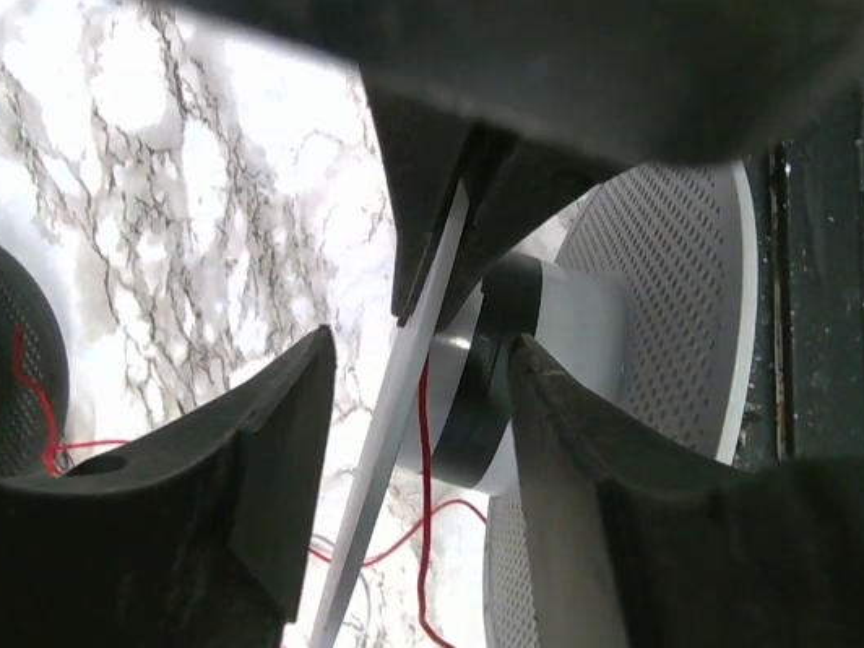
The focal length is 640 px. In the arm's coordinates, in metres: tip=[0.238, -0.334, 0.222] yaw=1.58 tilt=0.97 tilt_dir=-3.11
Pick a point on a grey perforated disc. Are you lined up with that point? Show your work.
Grey perforated disc: at (668, 229)
Going straight down, the gripper lands at: (420, 346)
Gap right in the image ≈ 0.067 m
Gap up in the image ≈ 0.031 m
Image right, in the arm's axes = (cos(yaw), sin(yaw)) = (cos(1.58), sin(1.58)) = (-0.009, 1.000)
Image up, in the arm's axes = (-sin(yaw), cos(yaw)) = (-1.000, -0.009)
Move = gap right × image right + gap up × image up = 0.067 × (-0.009, 1.000) + 0.031 × (-1.000, -0.009) = (-0.032, 0.067) m
Goal = tip + move = (0.238, -0.334) + (-0.032, 0.067) = (0.206, -0.267) m
Length of the move = √((-0.032)² + 0.067²) = 0.074 m
Lined up (within 0.02 m)? 0.074 ≥ 0.02, so no
